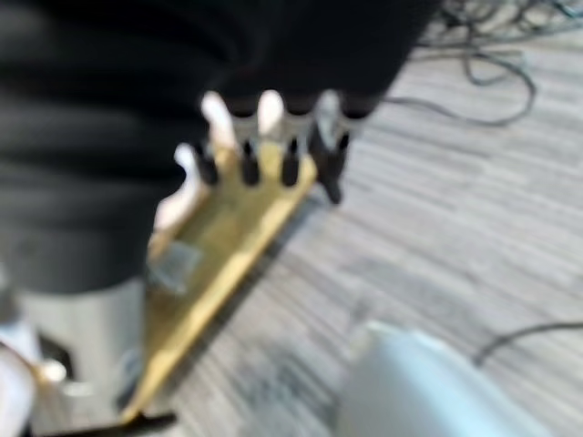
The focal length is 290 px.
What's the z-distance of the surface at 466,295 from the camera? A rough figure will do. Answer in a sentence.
Its depth is about 448 mm.
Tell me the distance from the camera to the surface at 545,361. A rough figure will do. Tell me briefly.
Around 383 mm.
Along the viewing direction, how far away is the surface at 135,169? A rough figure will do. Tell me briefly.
Somewhere near 72 mm.
